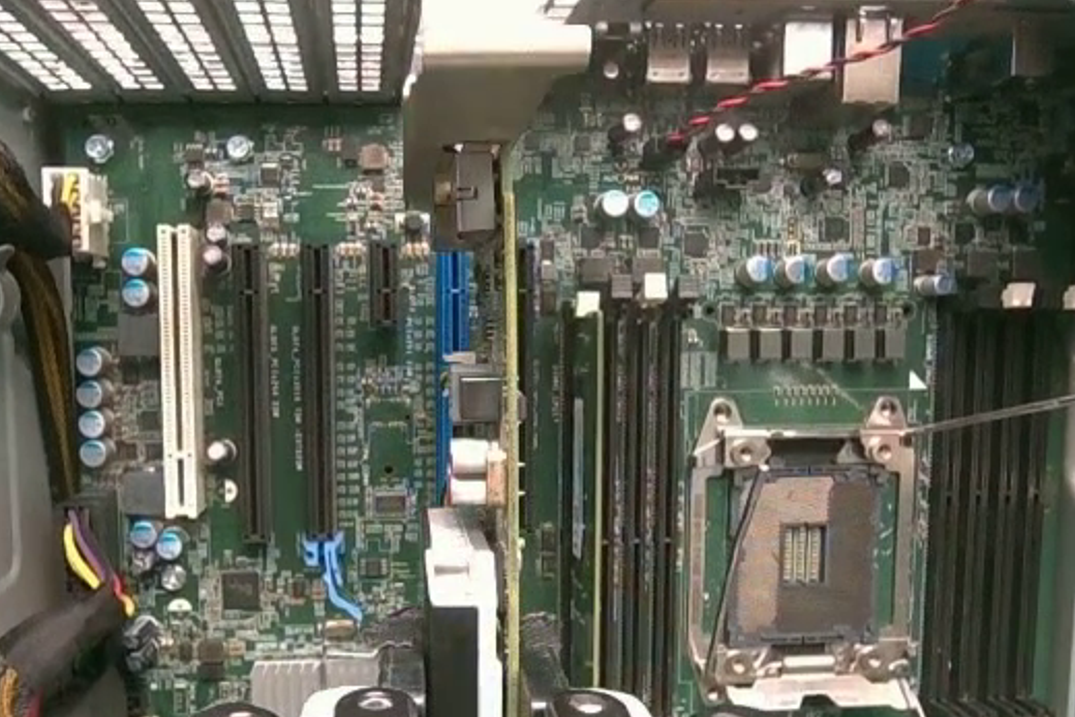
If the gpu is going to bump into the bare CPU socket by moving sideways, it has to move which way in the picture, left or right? right
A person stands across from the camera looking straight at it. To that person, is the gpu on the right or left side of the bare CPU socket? right
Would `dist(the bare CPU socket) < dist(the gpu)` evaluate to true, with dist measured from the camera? no
